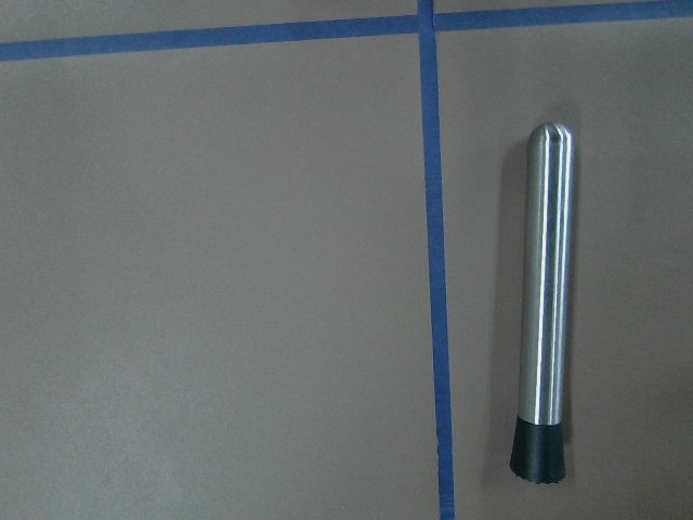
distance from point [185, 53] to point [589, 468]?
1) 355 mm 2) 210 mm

1

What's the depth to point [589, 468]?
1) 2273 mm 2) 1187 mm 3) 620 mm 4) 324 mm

4

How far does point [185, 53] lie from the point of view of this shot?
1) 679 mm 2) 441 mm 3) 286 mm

3

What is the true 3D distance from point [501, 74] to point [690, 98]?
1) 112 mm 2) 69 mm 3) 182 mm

1

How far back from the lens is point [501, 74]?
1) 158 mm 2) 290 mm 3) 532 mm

2

